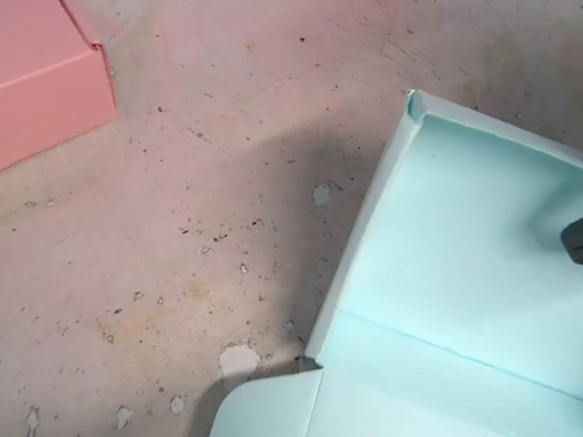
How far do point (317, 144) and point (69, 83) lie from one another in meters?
0.131

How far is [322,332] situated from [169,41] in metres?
0.195

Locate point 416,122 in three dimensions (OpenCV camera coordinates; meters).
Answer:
(0.042, -0.029, 0.169)

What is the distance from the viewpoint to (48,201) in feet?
0.790

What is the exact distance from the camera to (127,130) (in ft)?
0.881

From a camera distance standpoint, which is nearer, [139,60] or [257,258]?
[257,258]

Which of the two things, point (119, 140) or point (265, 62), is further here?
point (265, 62)

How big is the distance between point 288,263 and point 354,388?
0.070 m

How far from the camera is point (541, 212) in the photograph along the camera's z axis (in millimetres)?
189

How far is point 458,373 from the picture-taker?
0.718 ft

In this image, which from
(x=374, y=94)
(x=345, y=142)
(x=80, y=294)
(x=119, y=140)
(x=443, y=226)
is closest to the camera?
(x=443, y=226)

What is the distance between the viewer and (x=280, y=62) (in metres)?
0.310

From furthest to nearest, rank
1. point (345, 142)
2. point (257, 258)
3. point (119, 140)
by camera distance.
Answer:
1. point (345, 142)
2. point (119, 140)
3. point (257, 258)

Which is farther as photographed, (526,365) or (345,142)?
(345,142)

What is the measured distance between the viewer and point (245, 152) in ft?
0.897

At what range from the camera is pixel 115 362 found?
0.679ft

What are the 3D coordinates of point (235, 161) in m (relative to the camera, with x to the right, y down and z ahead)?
(-0.032, -0.026, 0.270)

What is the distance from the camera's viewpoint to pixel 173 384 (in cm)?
20.6

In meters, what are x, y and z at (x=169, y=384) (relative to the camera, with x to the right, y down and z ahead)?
(-0.056, 0.071, 0.206)

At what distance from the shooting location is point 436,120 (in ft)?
0.572

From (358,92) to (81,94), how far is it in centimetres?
15.8

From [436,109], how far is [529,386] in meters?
0.139

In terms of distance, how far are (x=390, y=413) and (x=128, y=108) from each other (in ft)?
0.673
